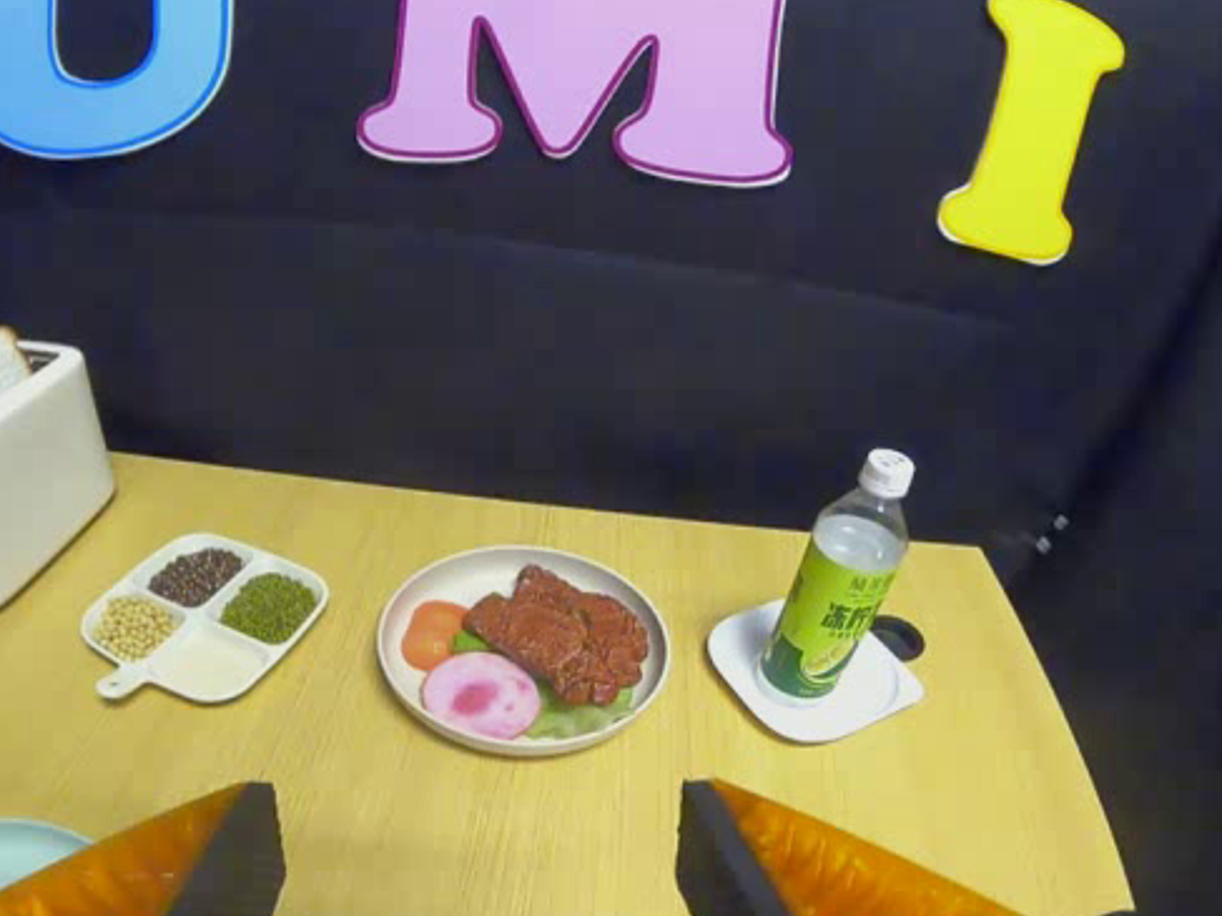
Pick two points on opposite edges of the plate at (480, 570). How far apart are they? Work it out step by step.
Physical size ≈ 20.2 cm
Edges: (377, 651), (668, 651)
Apparent size = 668 - 377 = 291 px
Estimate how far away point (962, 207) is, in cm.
56.5
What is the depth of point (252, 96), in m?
0.567
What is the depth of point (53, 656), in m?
0.535
